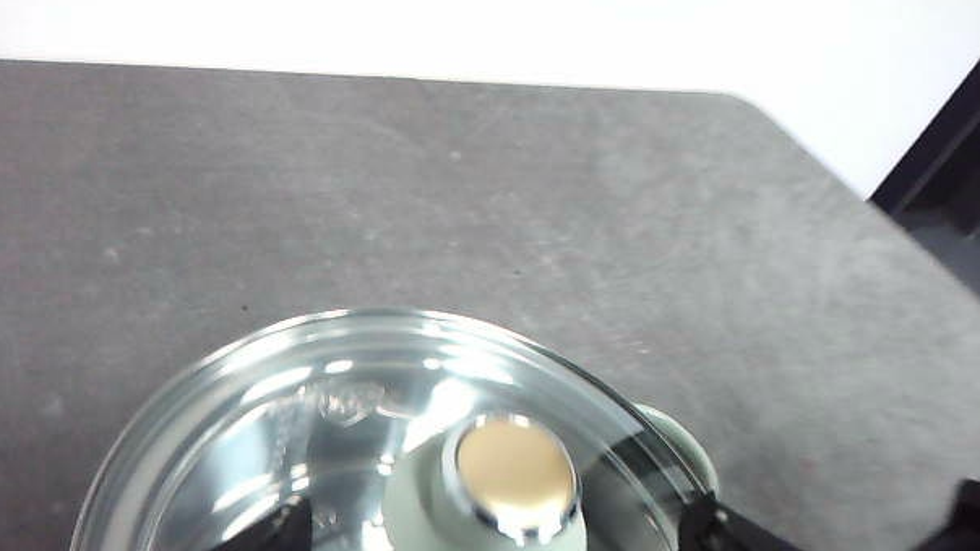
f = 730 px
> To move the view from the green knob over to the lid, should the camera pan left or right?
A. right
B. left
B.
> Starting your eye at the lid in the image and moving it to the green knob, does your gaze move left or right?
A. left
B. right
B.
